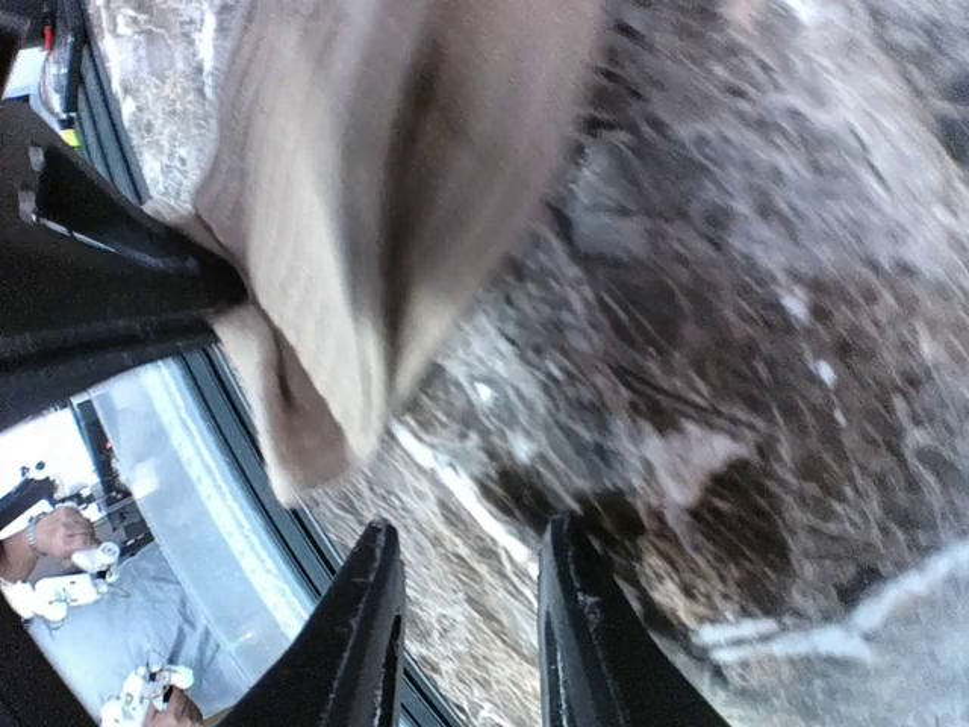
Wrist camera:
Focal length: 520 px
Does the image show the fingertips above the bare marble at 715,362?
No.
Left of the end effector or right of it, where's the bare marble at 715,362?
My answer: right.
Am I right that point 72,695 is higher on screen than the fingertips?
No.
